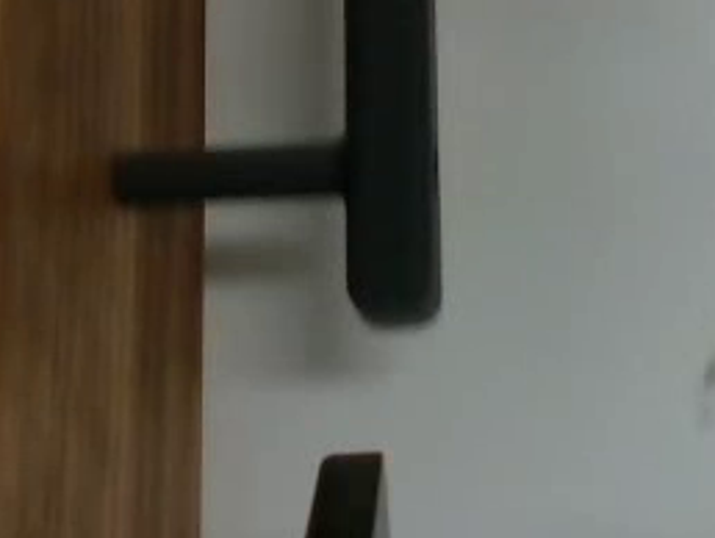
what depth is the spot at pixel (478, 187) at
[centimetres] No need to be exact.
34 cm

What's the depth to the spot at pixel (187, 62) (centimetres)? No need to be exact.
35 cm

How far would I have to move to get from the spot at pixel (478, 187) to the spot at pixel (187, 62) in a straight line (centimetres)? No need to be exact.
7 cm

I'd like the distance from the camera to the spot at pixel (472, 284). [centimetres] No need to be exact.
34 cm

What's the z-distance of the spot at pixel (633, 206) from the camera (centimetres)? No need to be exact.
34 cm

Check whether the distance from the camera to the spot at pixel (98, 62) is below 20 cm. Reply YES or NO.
NO

